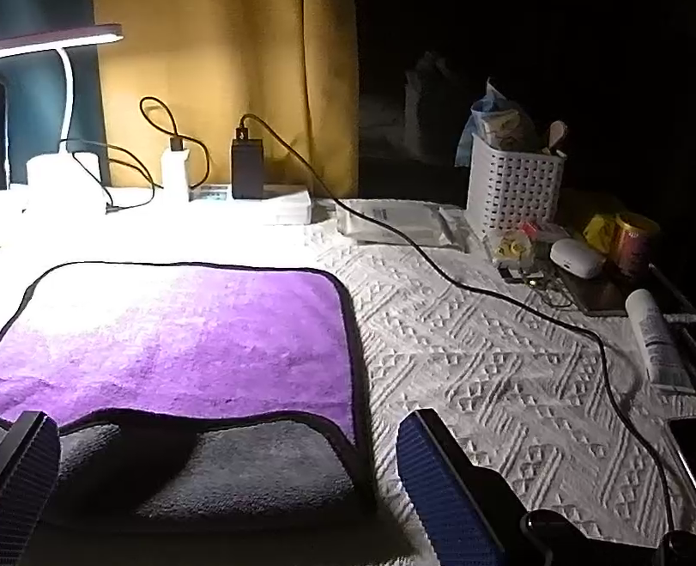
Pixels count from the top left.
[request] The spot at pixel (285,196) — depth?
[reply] About 64.4 centimetres.
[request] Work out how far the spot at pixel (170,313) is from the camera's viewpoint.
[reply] About 43.7 centimetres.
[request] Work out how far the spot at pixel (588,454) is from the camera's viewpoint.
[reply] About 33.9 centimetres.
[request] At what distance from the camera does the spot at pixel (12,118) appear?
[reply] About 57.2 centimetres.
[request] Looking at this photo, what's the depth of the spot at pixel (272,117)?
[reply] About 62.8 centimetres.
